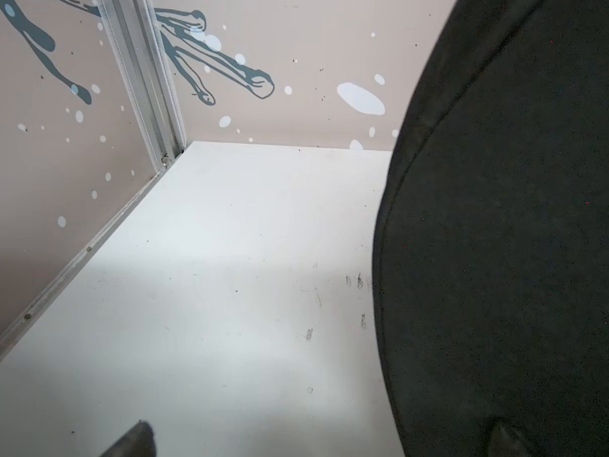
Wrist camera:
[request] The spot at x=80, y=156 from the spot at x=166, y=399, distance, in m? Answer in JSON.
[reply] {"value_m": 0.29}
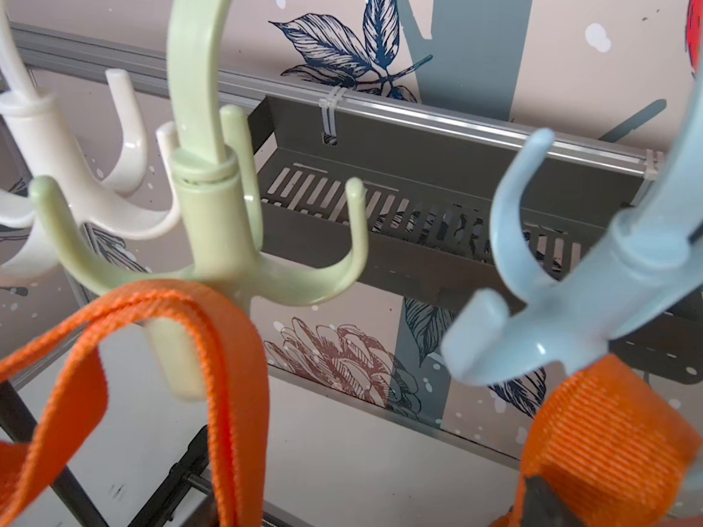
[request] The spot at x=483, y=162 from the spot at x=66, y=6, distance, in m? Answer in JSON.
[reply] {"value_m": 0.50}
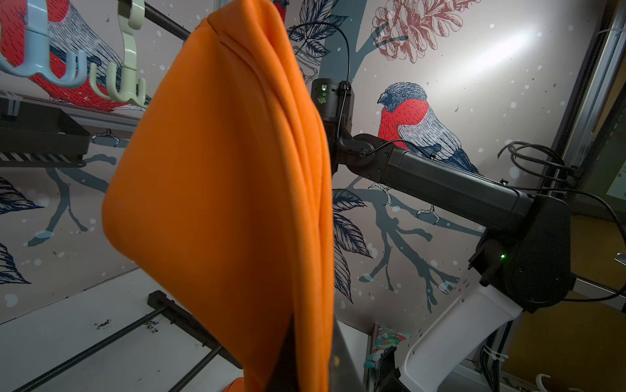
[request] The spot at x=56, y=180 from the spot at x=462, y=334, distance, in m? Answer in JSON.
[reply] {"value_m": 0.85}
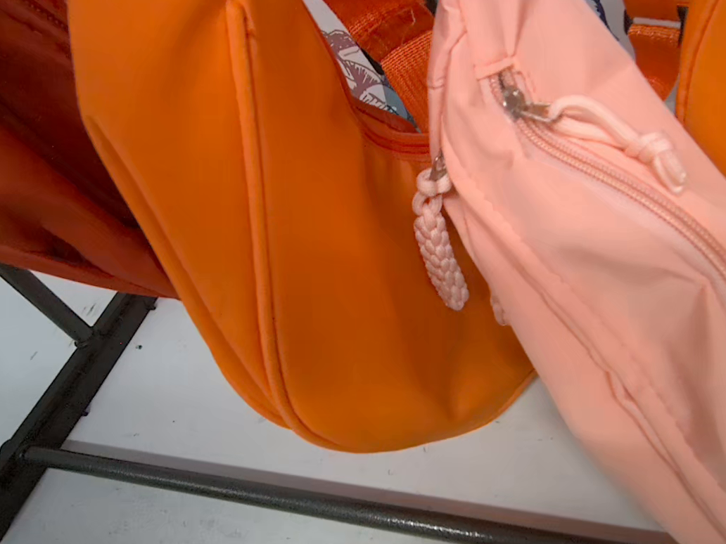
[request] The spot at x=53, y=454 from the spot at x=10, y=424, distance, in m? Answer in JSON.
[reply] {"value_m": 0.09}
